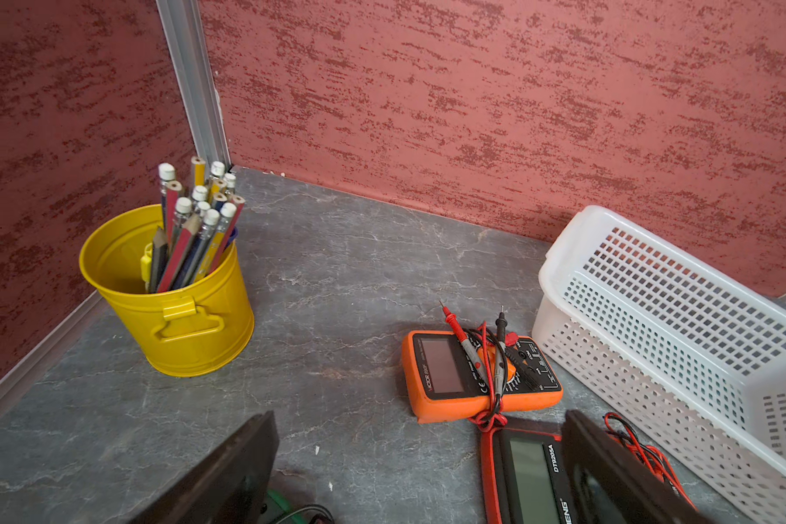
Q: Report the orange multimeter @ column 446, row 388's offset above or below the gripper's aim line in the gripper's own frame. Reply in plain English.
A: The TCP, moving up or down in gripper coordinates to center on the orange multimeter @ column 446, row 388, needs to go 13.2 cm down.
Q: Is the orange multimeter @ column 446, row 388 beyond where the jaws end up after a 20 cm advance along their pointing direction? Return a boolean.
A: False
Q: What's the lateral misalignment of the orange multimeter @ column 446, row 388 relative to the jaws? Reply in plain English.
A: 2.8 cm to the right to line up with the orange multimeter @ column 446, row 388.
